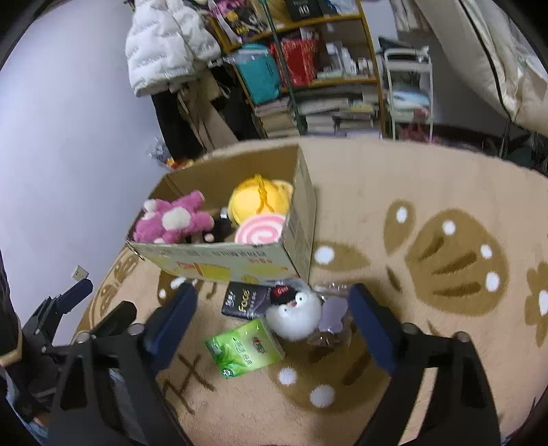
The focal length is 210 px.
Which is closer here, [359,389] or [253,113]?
[359,389]

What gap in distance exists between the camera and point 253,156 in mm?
268

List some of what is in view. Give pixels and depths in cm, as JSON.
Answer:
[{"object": "green tissue pack", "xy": [245, 348], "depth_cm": 19.1}, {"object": "pink-and-white swirl cushion", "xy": [260, 233], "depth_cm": 23.9}, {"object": "open cardboard box", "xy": [295, 240], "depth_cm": 19.5}, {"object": "beige patterned blanket", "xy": [428, 192], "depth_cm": 26.1}, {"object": "small white plush bird", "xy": [295, 316], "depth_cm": 19.7}, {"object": "yellow plush toy", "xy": [260, 202], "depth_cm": 27.6}]

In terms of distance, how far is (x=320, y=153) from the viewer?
41.8 cm

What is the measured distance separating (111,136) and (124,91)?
299 millimetres

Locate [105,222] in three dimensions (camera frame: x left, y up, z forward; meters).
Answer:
(0.979, 0.034, 0.951)

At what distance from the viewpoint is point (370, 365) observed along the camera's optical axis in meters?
0.167

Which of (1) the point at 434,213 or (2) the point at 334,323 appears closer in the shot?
(2) the point at 334,323

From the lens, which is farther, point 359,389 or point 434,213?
point 434,213

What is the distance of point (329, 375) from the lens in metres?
0.175

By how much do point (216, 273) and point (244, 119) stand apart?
3.626ft

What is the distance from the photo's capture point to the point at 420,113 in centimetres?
58.3

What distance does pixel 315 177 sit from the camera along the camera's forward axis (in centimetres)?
36.7

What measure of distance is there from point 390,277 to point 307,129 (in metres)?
1.010

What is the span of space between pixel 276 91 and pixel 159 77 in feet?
1.837

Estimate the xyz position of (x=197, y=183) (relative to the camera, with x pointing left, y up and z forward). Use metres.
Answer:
(0.125, 0.074, 0.331)

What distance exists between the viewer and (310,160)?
1.337 ft

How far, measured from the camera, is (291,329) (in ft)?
0.626
